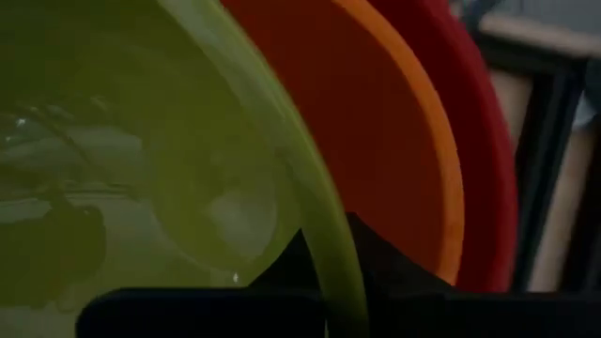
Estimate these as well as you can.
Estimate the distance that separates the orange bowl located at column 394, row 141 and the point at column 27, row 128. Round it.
16 cm
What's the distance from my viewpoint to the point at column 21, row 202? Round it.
13 cm
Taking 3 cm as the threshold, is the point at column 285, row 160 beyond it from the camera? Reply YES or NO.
YES
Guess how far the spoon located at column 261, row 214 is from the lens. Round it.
I can't find the spoon in this picture.
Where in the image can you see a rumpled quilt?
This image doesn't seem to have a rumpled quilt in it.
